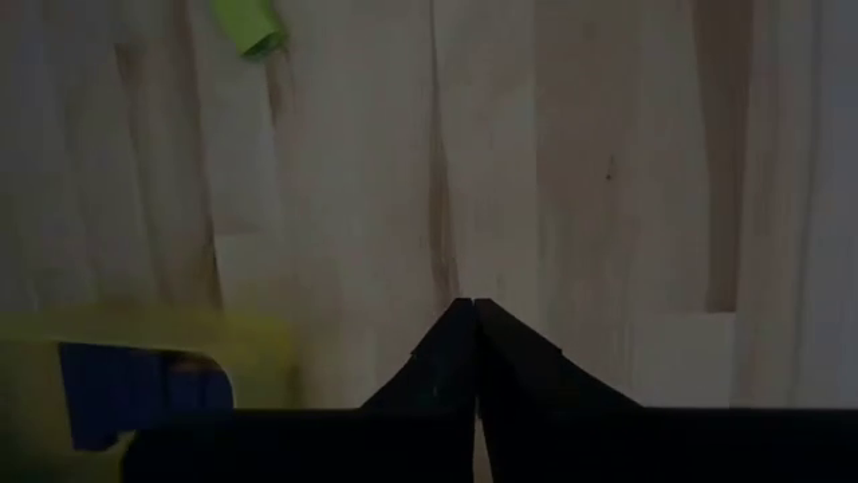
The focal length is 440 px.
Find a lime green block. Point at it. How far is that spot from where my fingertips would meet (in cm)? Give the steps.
Where the fingertips would meet: at (475, 318), depth ≈ 10.9 cm
Lime green block: at (244, 27), depth ≈ 21.6 cm
Ahead = object depth - fingertip depth = 21.6 - 10.9 = 10.7 cm
Right of the fingertips ≈ -10.4 cm
Down from the fingertips ≈ -12.6 cm
Total distance = sqrt(ahead^2 + right^2 + down^2) = sqrt(10.7^2 + (-10.4)^2 + (-12.6)^2) = 19.5 cm
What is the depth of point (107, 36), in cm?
24.7
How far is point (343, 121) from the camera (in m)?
0.228
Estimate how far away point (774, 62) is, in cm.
18.7
